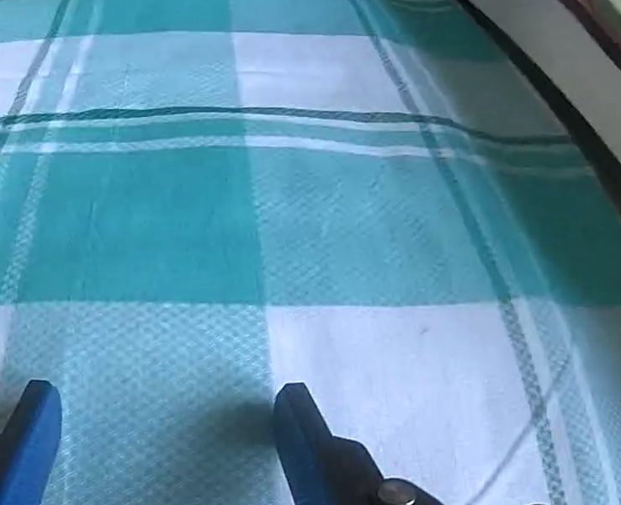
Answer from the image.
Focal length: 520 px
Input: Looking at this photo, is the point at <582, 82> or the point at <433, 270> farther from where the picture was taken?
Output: point at <582, 82>
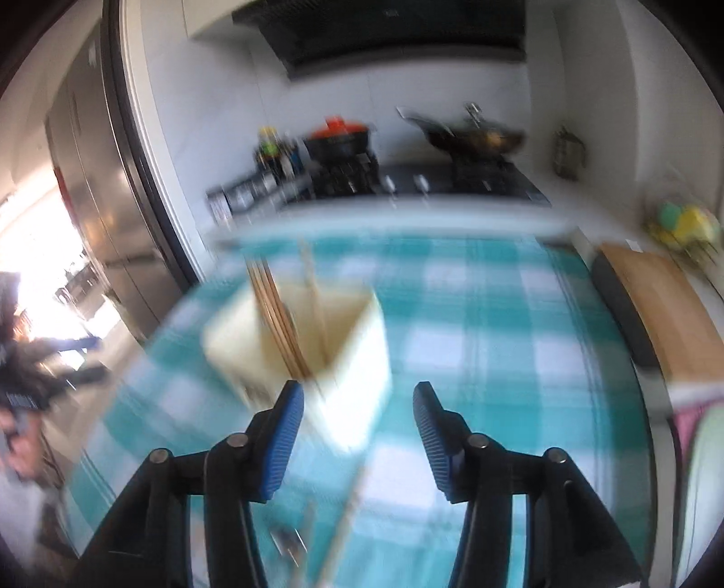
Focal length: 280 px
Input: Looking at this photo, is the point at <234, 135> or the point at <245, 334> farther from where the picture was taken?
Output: point at <234, 135>
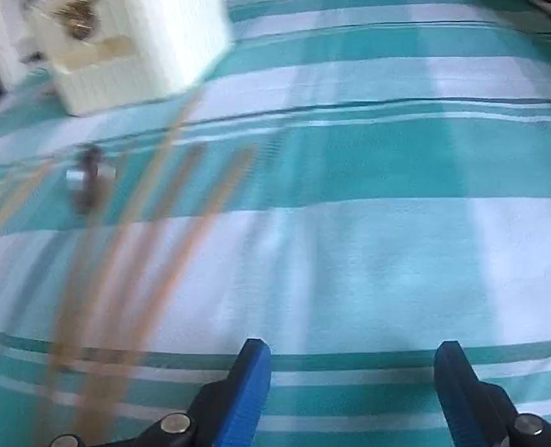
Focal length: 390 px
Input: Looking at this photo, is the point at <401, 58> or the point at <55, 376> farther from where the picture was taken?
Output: point at <401, 58>
